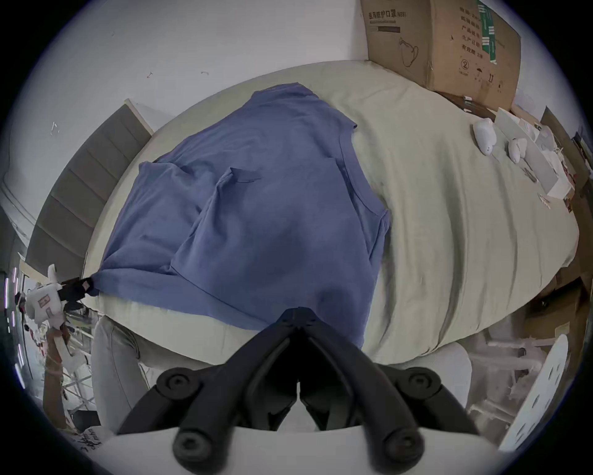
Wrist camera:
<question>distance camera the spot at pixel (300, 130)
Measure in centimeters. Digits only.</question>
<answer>26.4</answer>
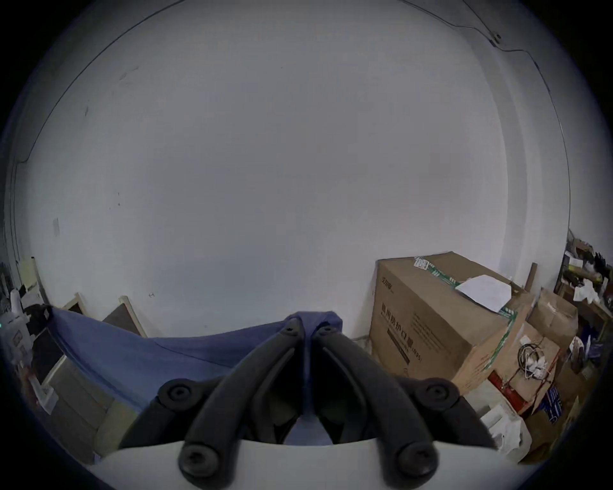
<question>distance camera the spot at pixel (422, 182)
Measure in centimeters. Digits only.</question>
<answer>76.0</answer>
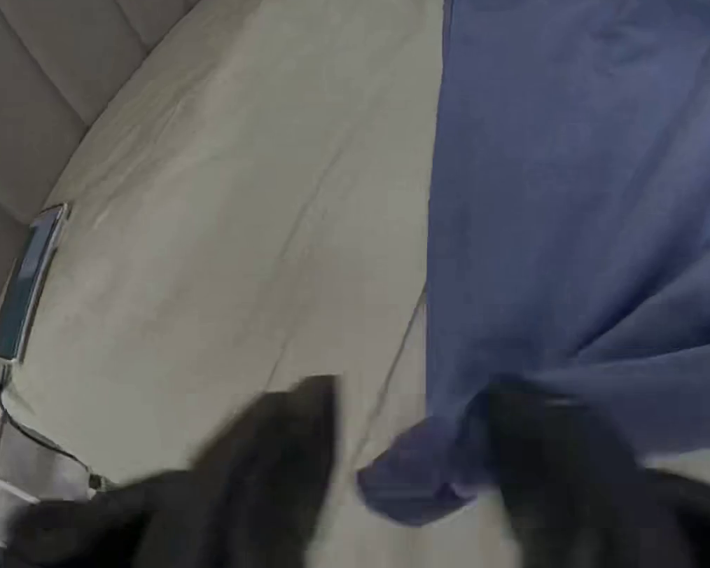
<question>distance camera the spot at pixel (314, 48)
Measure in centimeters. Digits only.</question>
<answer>32.5</answer>
